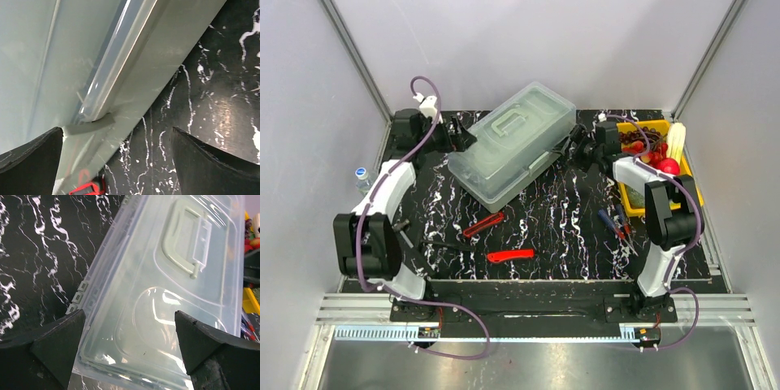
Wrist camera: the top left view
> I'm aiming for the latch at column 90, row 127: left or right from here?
left
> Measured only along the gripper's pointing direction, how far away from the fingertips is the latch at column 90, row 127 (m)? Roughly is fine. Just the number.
0.03
